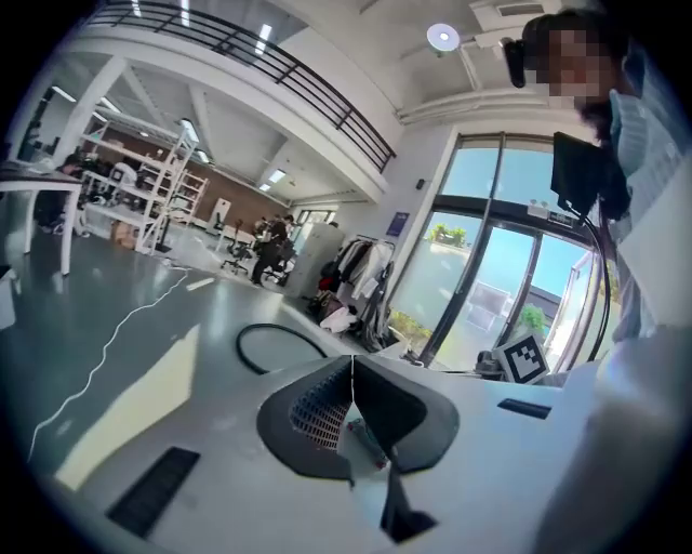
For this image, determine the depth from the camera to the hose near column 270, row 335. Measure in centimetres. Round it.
That's 151cm.

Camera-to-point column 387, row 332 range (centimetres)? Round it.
That's 262cm.

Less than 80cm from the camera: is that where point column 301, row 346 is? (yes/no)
No

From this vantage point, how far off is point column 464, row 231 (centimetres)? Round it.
I'd estimate 215cm.

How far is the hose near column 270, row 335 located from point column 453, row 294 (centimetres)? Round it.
I'd say 227cm.

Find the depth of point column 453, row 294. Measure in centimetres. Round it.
About 198cm from the camera.

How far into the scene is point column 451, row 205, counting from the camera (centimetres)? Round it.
The depth is 230cm.

